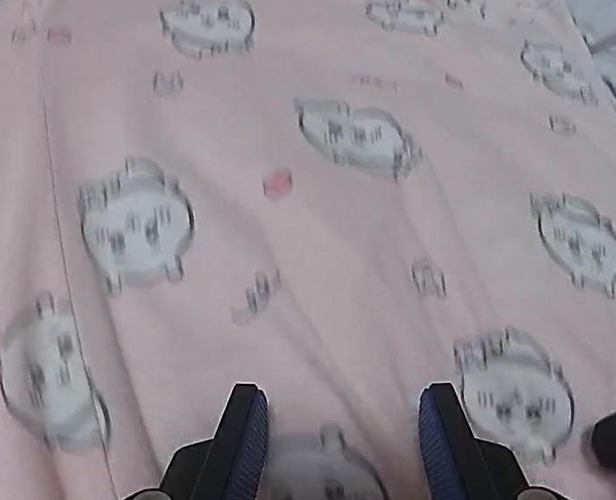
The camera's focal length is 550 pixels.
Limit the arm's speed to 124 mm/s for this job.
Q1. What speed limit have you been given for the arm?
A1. 124 mm/s

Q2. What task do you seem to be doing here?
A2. I seem to be about to handle the cloth, perhaps to grasp or fold it, though the exact task isn't clear.

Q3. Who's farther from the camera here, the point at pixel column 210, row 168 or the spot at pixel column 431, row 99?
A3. the spot at pixel column 431, row 99

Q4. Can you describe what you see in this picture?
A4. A pale pink fabric printed with white cartoon animal faces is spread out below the two open jaws of my gripper, with a bit of pale bluish-grey material at the upper right.

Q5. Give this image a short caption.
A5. Open gripper jaws over a pink cloth with a cartoon face print.

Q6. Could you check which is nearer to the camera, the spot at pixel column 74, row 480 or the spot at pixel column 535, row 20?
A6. the spot at pixel column 74, row 480

